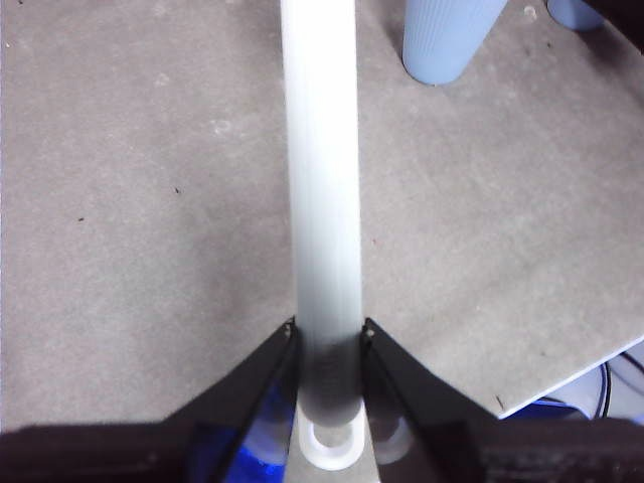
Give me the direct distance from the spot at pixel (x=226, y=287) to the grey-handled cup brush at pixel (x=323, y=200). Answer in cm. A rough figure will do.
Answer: roughly 23 cm
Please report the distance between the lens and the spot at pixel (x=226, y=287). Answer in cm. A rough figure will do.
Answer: roughly 33 cm
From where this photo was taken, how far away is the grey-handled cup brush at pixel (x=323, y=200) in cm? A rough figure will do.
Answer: roughly 11 cm
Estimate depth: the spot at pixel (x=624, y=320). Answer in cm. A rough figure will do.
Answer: roughly 33 cm
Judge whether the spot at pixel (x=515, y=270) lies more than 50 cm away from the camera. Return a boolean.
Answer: false
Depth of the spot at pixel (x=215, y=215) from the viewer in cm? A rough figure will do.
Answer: roughly 35 cm
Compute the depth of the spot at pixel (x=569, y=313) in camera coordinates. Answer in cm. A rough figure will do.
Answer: roughly 33 cm
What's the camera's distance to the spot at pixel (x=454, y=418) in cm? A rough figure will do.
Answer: roughly 8 cm
